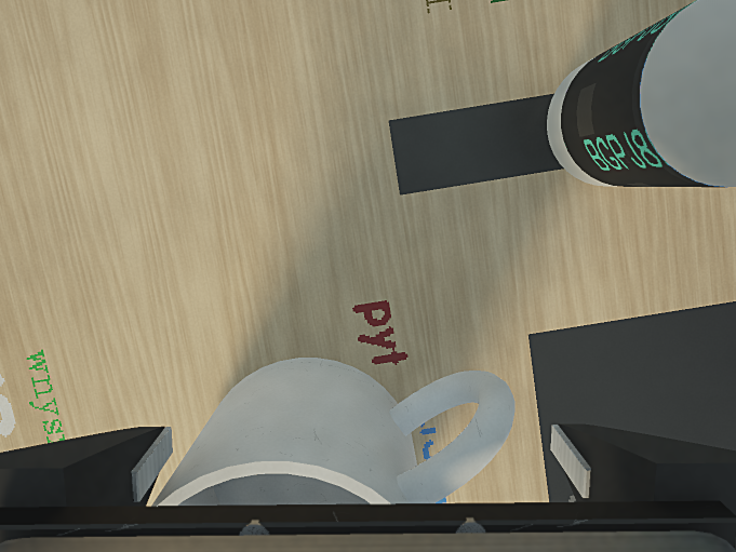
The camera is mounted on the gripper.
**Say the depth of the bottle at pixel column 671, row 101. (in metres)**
approx. 0.122 metres

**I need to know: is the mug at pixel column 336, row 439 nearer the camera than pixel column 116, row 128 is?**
yes

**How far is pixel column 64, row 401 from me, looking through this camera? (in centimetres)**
approx. 21.8 centimetres

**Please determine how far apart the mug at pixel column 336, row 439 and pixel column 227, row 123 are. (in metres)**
approx. 0.114 metres

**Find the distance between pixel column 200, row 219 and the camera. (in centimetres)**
approx. 20.8 centimetres

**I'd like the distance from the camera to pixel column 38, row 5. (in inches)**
approx. 7.8 inches

